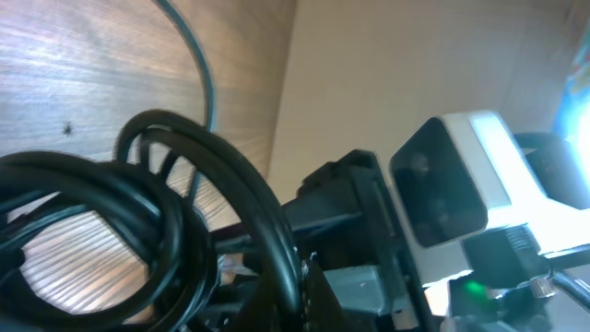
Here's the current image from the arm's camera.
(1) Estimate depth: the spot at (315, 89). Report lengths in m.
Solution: 0.928
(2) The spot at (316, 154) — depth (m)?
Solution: 0.970
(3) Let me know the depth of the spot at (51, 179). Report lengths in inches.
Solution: 3.4
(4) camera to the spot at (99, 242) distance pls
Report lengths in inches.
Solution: 12.1
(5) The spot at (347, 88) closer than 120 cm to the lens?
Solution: yes
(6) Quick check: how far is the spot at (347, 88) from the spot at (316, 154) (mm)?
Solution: 227
